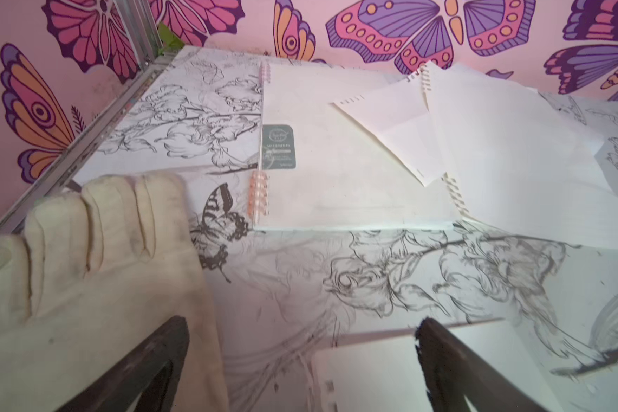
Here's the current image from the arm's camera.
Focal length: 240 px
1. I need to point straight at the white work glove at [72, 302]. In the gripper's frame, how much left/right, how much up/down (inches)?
5.3 inches to the left, 1.0 inches down
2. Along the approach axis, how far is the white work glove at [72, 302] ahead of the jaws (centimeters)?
3.4 centimeters
